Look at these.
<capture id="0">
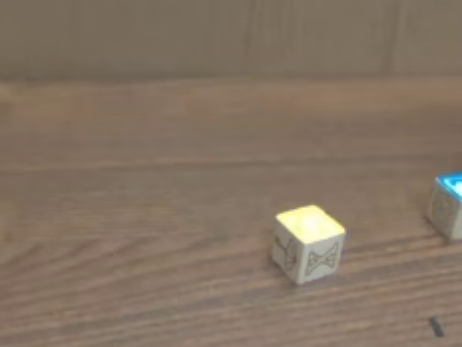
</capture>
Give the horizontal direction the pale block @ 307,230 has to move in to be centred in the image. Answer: left
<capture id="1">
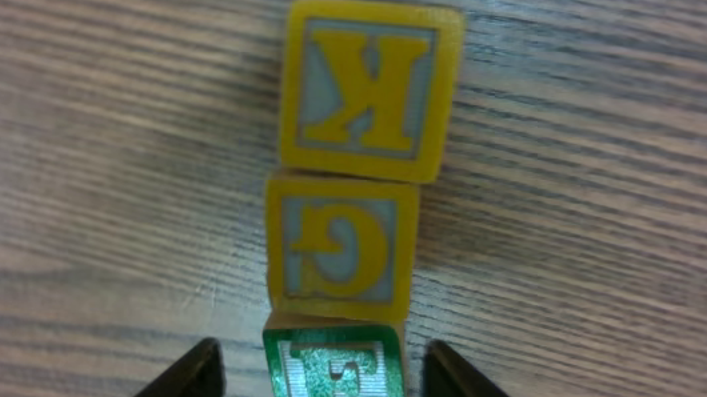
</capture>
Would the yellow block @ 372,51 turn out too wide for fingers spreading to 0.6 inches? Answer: yes
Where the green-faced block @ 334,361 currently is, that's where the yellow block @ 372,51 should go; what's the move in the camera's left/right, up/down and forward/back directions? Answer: 0.2 inches left, 2.4 inches down and 0.7 inches forward
